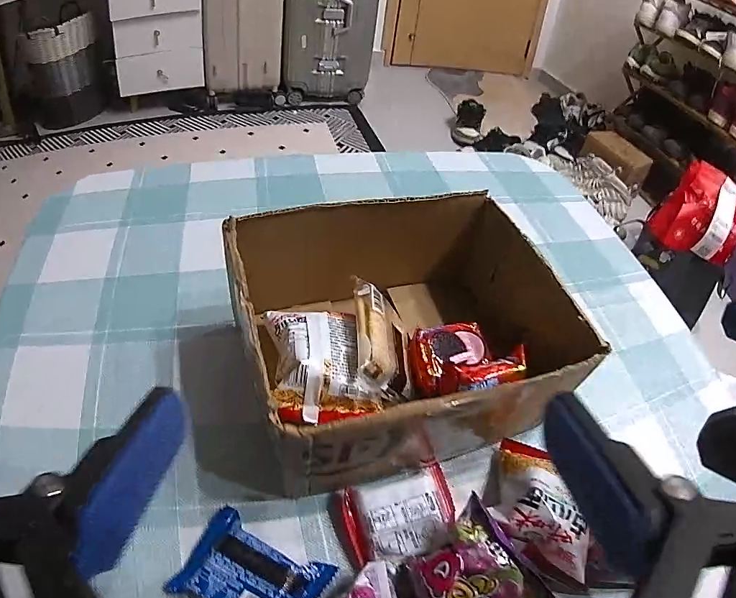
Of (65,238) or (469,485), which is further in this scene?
(65,238)

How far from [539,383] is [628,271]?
0.33 m

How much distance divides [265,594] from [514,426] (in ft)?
0.62

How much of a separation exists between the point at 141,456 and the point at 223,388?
9.09 inches

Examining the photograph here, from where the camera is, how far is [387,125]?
1.59 m

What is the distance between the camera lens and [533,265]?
0.29 metres

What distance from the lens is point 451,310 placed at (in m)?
0.36

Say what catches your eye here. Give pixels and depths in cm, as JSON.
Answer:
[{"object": "cardboard box", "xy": [420, 274], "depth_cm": 36.9}]

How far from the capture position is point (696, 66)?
120.2cm

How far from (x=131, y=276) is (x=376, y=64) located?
6.986 ft

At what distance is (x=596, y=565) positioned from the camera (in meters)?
0.20

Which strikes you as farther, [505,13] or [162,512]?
[505,13]

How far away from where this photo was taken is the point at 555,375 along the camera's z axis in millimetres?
224

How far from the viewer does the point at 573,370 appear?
0.23m

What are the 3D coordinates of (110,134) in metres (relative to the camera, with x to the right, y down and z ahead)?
(-0.955, -0.593, 1.355)

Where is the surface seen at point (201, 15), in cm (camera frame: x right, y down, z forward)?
(-59.7, -99.9, 126.2)

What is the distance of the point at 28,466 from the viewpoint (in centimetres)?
23.0
